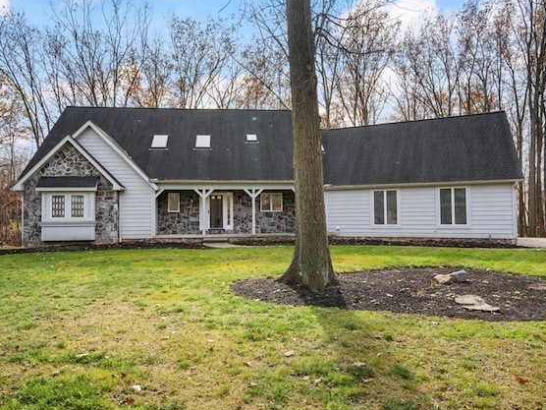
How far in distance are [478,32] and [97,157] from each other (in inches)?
923

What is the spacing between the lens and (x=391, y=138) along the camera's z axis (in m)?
19.1

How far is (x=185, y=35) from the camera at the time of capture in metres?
27.1

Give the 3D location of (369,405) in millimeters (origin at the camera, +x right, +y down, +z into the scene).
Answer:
(714, 1482, 2947)

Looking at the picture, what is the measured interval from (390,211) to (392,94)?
14.6m

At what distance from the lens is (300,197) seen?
6.99 meters

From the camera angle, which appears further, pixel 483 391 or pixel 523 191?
pixel 523 191

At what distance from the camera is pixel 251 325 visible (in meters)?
4.67

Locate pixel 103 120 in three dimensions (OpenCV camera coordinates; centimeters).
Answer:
(-859, -428, 1975)

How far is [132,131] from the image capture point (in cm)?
1945

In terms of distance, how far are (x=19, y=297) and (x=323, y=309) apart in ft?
15.6

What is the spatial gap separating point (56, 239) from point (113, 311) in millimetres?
11663

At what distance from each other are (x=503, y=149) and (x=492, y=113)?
2.36m

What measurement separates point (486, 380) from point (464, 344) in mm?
812

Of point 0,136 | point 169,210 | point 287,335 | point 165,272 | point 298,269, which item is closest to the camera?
point 287,335

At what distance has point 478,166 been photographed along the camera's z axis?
52.6 ft

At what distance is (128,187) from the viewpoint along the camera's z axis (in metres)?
16.6

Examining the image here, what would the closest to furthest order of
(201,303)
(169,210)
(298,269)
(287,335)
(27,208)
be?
(287,335) < (201,303) < (298,269) < (27,208) < (169,210)

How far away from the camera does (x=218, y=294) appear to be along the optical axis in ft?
21.0

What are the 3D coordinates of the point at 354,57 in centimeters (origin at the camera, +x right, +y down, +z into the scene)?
(538, -980, 2653)

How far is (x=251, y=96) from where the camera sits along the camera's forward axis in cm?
2900

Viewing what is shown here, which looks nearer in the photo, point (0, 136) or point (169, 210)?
point (169, 210)
